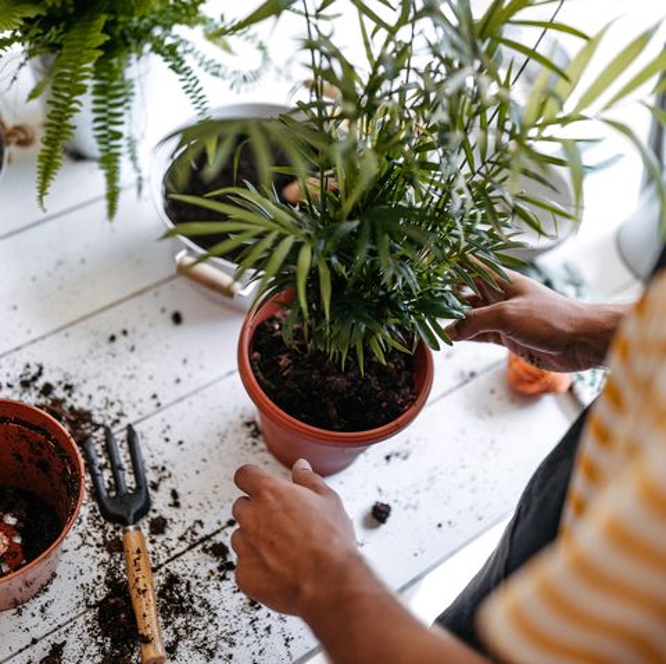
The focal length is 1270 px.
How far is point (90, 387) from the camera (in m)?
1.22
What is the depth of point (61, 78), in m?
1.16
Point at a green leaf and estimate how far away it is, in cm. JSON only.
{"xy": [68, 94], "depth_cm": 116.5}
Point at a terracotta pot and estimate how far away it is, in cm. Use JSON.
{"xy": [308, 435], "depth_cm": 107.6}
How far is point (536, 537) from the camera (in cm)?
92.0
